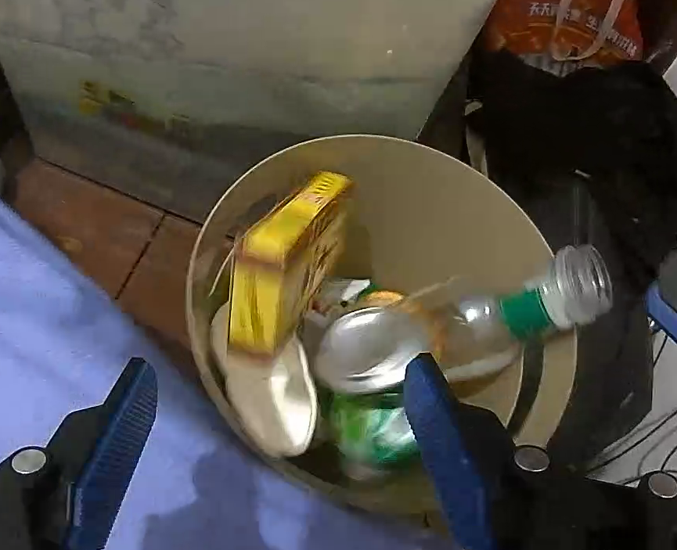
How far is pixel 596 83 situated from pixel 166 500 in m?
0.833

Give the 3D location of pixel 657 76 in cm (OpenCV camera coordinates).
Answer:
(57.3, -33.3, 65.7)

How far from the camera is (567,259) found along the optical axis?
0.235 m

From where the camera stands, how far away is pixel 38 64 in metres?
0.311

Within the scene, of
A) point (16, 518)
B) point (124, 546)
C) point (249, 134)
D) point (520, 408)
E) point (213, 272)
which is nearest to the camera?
point (16, 518)

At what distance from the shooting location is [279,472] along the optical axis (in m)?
0.168

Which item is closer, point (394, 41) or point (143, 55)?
point (394, 41)

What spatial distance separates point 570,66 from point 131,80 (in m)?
0.905

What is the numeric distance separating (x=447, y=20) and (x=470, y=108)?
51.9cm

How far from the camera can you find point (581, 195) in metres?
0.626

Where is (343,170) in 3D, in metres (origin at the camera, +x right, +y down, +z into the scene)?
(0.003, -0.063, 0.286)

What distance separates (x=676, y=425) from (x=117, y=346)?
0.749 meters

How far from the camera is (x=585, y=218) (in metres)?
0.615

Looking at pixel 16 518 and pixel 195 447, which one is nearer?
pixel 16 518

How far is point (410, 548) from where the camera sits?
0.165m

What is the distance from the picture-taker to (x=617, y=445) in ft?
2.139

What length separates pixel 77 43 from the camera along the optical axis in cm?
28.2

